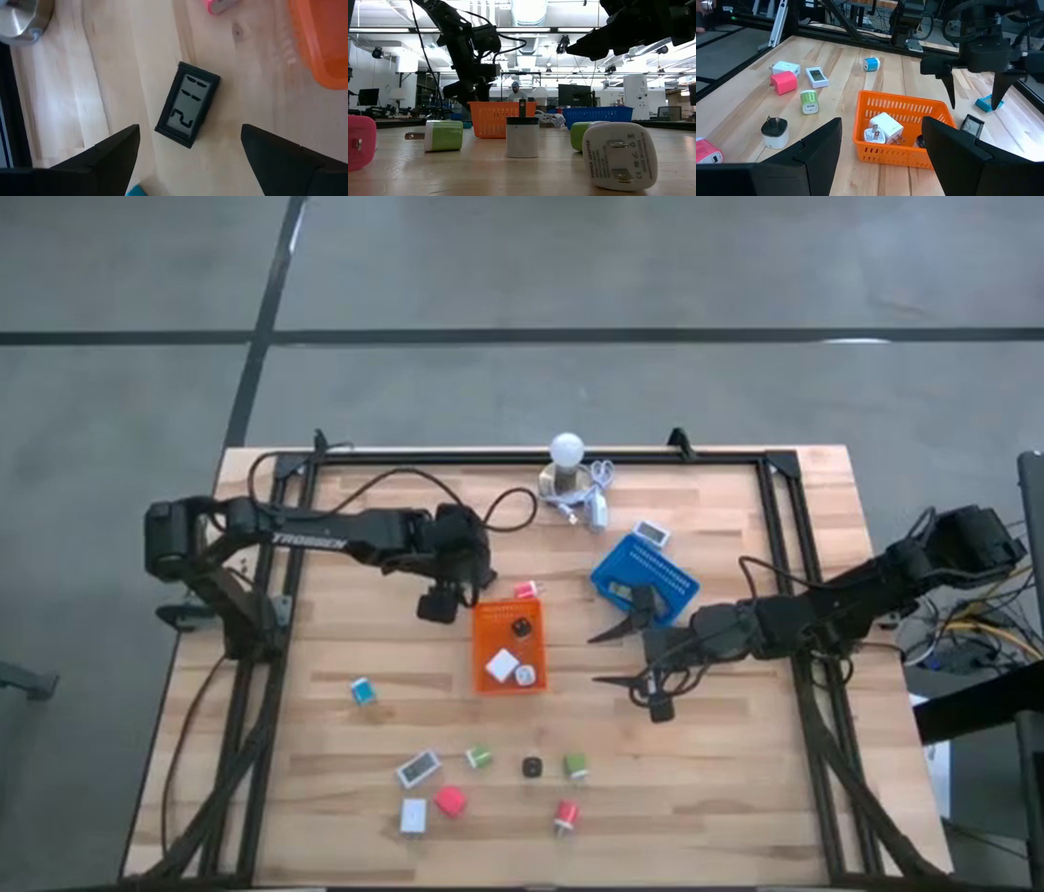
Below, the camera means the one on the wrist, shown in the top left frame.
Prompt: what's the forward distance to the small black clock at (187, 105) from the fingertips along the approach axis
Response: 3.4 cm.

